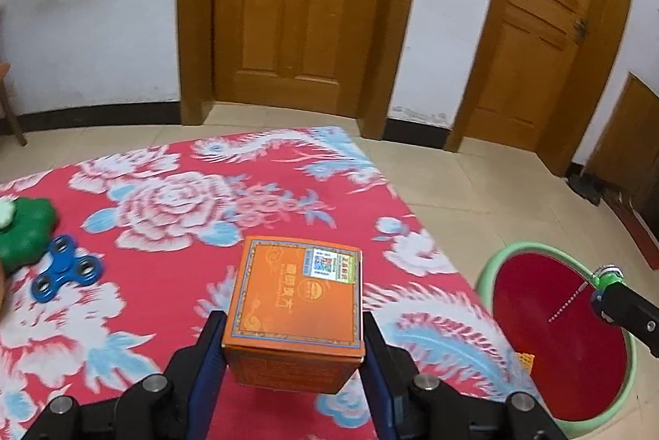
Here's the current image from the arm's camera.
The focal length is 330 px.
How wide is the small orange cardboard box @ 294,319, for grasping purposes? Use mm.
The estimated width of the small orange cardboard box @ 294,319 is 41 mm.
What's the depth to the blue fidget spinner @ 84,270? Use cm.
The z-distance from the camera to the blue fidget spinner @ 84,270 is 24.0 cm.
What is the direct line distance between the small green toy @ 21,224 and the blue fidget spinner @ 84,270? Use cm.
From the small green toy @ 21,224 to the blue fidget spinner @ 84,270 it is 9.1 cm.
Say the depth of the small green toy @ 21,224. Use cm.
The small green toy @ 21,224 sits 23.7 cm from the camera.
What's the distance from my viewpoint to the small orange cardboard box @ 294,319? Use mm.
Seen from the camera, the small orange cardboard box @ 294,319 lies at a depth of 100 mm.
